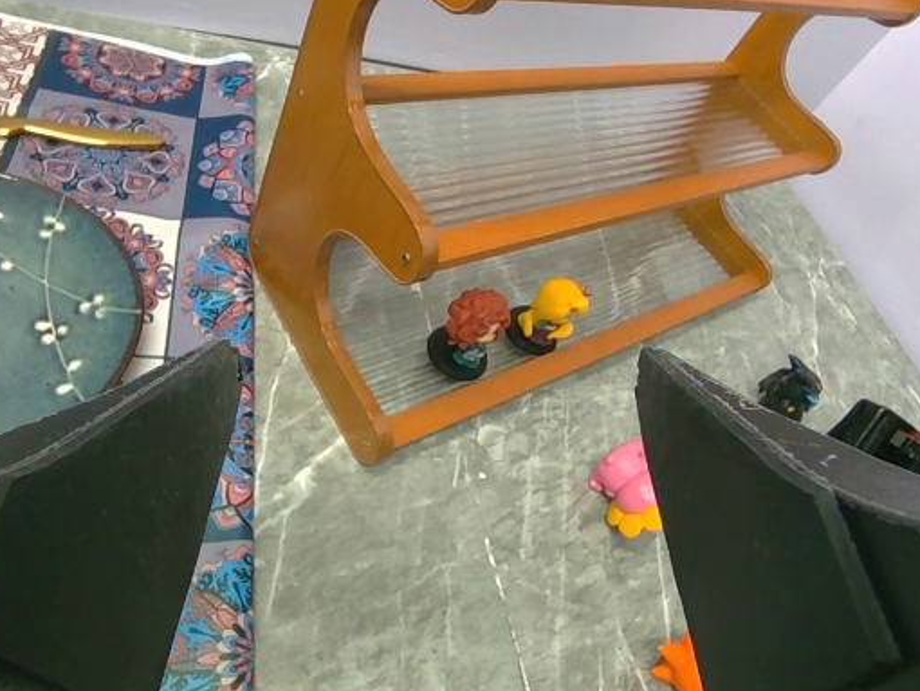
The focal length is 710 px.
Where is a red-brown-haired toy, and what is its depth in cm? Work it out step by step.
Location: (471, 331)
Opposite edges: (445, 375), (489, 290)
Apparent span = sqrt((489 - 445)^2 + (375 - 290)^2) = 96 px
Physical span ≈ 6.8 cm
Distance = focal length * physical span / apparent span = 710 * 6.8 / 96 = 50.3 cm
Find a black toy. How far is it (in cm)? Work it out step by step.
Location: (787, 385)
Opposite edges: (772, 374), (809, 411)
Apparent span = sqrt((809 - 772)^2 + (411 - 374)^2) = 52 px
Physical span ≈ 4.5 cm
Distance = focal length * physical span / apparent span = 710 * 4.5 / 52 = 61.4 cm
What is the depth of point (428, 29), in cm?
73.6
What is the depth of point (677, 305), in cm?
64.4
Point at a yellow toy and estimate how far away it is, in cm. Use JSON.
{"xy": [551, 311], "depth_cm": 51.2}
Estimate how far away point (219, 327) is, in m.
0.466
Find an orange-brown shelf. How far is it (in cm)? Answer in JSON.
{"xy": [574, 165], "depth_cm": 48.1}
